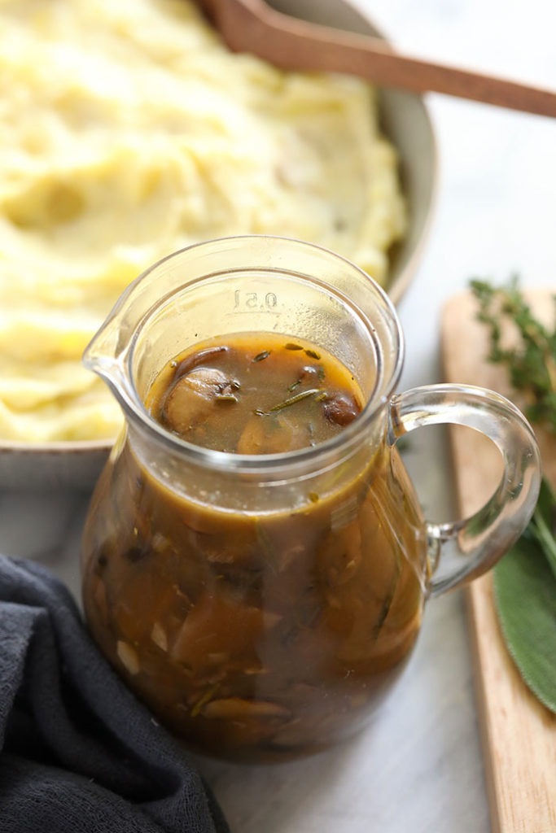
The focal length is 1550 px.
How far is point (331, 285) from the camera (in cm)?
47.1
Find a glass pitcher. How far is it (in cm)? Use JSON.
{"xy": [278, 531], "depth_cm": 43.5}
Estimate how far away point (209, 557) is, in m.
0.442
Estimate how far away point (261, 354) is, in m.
0.468
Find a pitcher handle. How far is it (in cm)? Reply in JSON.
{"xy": [509, 495], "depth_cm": 47.8}
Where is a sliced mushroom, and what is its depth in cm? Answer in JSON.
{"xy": [195, 397], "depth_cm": 45.3}
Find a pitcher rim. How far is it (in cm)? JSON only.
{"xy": [238, 459], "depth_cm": 41.4}
